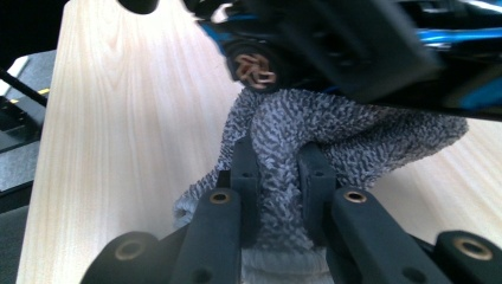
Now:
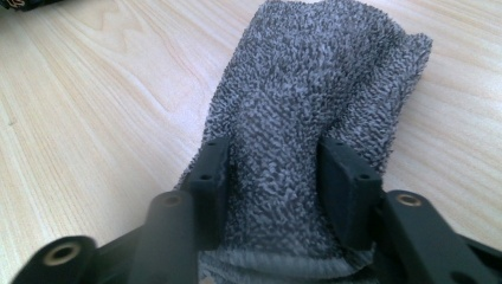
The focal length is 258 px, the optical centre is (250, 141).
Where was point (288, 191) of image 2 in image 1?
moved
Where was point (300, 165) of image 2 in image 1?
moved
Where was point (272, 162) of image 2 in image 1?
moved
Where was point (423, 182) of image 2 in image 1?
out of view
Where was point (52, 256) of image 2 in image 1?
on the gripper
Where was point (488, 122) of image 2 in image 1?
out of view
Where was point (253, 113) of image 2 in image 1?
moved
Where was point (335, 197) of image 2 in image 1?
on the gripper
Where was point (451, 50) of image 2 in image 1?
out of view
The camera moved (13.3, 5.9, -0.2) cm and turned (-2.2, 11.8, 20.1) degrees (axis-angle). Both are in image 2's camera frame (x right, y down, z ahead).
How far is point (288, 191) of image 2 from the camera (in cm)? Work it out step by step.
Same point in image 1: it moved, so can't triangulate
Estimated depth ≈ 8.3 cm
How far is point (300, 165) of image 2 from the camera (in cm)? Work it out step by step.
Same point in image 1: it moved, so can't triangulate
Estimated depth ≈ 8.6 cm
